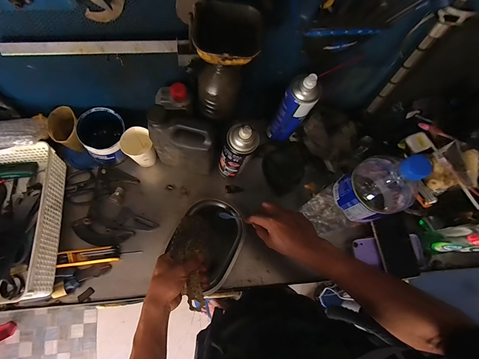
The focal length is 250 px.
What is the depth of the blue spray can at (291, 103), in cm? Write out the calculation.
Endpoints: (316, 75), (269, 138)
Actual size ~ 17.4 cm
Size in the image = sqrt((316 - 269)**2 + (138 - 75)**2) = 79 px
Distance = focal length * actual size / size in the image = 250 * 17.4 / 79 = 55.1 cm
